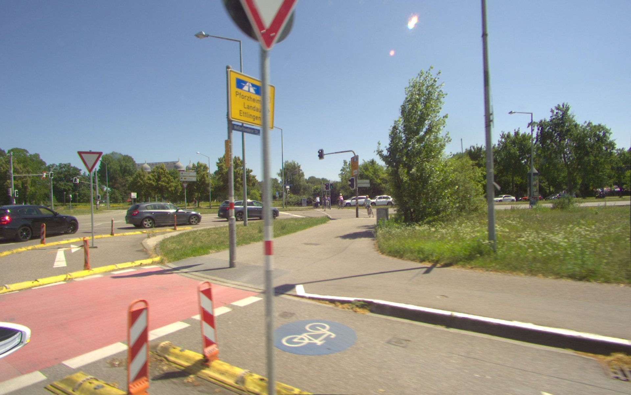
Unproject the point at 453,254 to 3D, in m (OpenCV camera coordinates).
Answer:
(3.02, 1.08, 7.09)

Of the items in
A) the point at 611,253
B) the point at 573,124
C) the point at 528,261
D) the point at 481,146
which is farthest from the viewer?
the point at 481,146

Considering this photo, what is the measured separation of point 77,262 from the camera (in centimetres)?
813

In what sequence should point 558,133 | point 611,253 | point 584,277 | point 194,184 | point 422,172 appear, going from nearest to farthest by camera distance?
point 584,277
point 611,253
point 422,172
point 558,133
point 194,184

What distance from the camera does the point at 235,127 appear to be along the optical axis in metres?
7.39

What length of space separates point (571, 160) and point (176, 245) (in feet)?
119

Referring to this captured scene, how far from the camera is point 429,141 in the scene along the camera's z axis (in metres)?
12.4

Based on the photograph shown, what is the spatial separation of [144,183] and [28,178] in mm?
21239

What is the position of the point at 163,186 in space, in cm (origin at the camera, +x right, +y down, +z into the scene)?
(-3238, -358, 6858)

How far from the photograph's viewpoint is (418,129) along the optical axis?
42.1 feet

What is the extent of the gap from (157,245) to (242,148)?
810cm

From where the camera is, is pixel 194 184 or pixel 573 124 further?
pixel 194 184

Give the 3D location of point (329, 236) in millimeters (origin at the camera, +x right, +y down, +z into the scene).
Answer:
(545, 1246, 12835)

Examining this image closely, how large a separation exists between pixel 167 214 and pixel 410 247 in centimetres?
1540

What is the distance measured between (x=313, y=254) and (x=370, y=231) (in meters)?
5.75

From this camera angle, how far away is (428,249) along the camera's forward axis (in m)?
7.49

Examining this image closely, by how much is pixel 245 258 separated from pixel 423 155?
8.80m

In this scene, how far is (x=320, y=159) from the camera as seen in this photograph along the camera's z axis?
1277 inches

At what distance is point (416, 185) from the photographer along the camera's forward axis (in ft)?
41.6

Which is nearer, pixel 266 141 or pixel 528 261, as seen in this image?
pixel 266 141

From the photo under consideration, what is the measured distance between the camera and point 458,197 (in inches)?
619

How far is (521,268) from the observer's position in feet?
19.5

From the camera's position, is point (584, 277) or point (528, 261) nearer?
point (584, 277)
